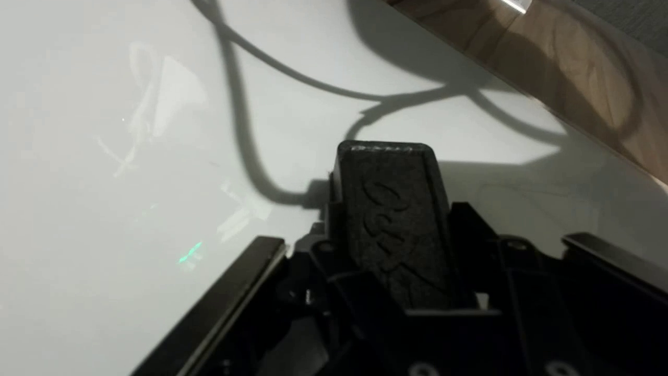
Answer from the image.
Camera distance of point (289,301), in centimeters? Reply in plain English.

It's roughly 11.7 cm from the lens.

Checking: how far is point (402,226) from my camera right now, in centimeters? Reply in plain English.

About 16.1 cm.

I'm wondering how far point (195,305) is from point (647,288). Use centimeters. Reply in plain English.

~11.9 cm

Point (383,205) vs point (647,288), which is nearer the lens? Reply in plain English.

It looks like point (647,288) is nearer.

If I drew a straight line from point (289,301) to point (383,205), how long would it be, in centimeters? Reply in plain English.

It's about 6.7 cm.

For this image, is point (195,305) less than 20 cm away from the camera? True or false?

true

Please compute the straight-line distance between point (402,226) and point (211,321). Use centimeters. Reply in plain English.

It's about 9.4 cm.

